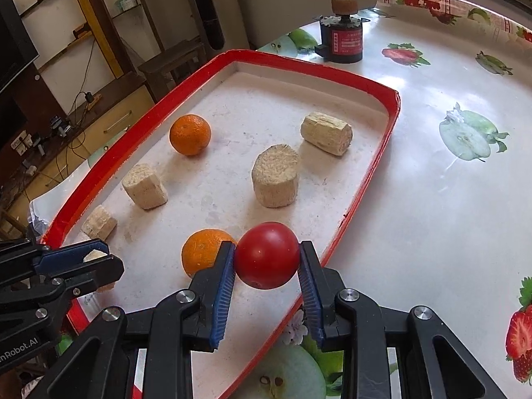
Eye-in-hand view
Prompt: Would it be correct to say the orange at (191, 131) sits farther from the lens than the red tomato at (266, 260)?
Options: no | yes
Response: yes

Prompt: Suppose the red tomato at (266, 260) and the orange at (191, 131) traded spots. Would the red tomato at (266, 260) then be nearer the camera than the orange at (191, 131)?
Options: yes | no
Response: no

